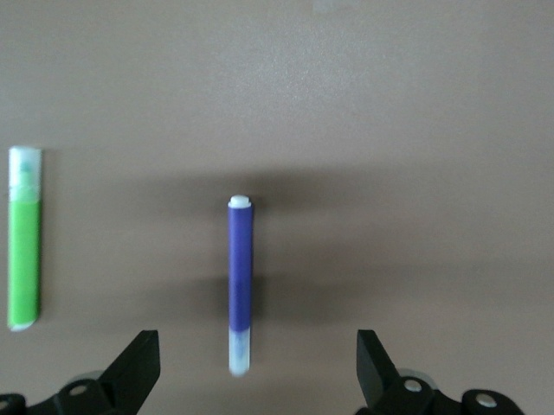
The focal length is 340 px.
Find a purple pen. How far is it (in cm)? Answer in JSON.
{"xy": [240, 286], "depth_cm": 23.1}
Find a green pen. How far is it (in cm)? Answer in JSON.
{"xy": [25, 238], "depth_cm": 22.7}
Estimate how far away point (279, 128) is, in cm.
21.4
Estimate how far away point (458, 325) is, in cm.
24.4
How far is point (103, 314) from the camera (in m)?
0.247
